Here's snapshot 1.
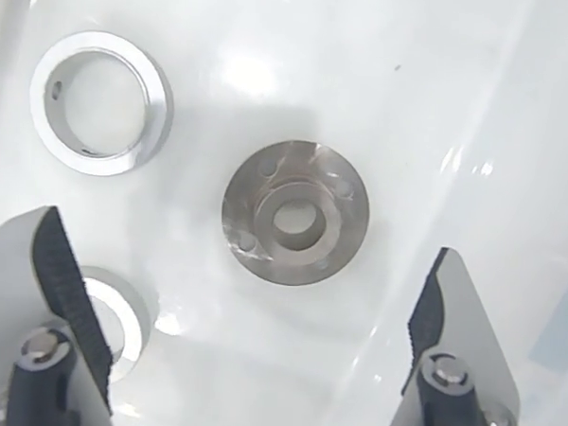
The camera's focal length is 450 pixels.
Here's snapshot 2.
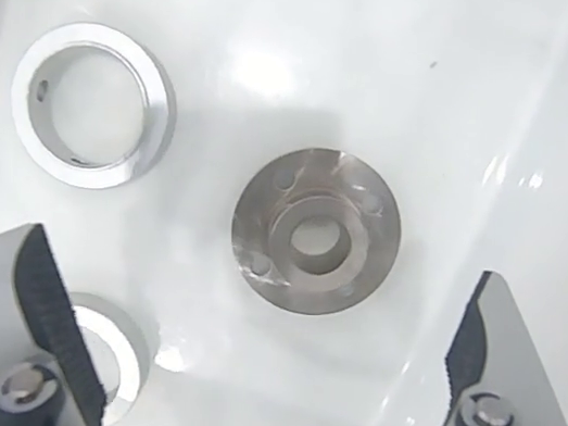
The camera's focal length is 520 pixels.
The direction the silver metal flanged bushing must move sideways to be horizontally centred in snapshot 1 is right.
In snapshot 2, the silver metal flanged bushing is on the left.
